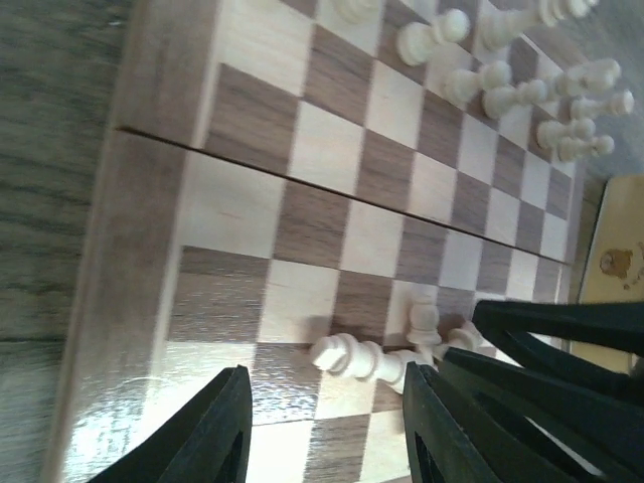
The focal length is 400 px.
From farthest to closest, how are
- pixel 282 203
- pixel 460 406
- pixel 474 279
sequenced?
1. pixel 474 279
2. pixel 282 203
3. pixel 460 406

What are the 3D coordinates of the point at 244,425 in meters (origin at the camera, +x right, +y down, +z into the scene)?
(-0.018, 0.040, 0.087)

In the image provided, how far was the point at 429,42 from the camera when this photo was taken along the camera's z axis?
160mm

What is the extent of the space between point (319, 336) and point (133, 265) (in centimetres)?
7.3

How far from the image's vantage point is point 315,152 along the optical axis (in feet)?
0.479

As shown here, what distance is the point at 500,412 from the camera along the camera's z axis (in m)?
0.139

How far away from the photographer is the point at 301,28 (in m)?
0.140

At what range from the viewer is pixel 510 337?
0.157m

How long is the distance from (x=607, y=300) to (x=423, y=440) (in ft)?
1.068

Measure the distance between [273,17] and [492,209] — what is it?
14.7 cm

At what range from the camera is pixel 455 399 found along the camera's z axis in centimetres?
7.1

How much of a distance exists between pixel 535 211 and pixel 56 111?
0.245m

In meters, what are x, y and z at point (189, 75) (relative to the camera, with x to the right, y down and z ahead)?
(-0.041, -0.051, 0.119)

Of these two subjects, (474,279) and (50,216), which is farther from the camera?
(474,279)

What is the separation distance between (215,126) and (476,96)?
141mm

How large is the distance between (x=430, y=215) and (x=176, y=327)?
12.1cm

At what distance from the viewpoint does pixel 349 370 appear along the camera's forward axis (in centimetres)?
14.5

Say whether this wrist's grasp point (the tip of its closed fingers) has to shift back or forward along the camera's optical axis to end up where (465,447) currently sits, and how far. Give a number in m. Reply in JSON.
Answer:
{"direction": "back", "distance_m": 0.038}

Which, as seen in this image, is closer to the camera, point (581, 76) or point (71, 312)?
point (71, 312)

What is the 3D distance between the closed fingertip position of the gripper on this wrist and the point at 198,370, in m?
0.052

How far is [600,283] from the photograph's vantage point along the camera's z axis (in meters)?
0.333

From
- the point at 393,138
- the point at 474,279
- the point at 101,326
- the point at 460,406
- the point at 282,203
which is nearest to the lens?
the point at 460,406

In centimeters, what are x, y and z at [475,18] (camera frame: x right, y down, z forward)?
(7.6, -11.5, 19.8)

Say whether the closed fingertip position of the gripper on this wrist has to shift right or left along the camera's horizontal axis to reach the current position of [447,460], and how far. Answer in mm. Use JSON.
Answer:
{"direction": "right", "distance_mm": 19}

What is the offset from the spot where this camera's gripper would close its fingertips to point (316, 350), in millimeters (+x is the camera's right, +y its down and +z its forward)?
(-4, 4, 48)

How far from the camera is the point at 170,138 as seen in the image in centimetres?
11.6

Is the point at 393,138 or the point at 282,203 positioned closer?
the point at 282,203
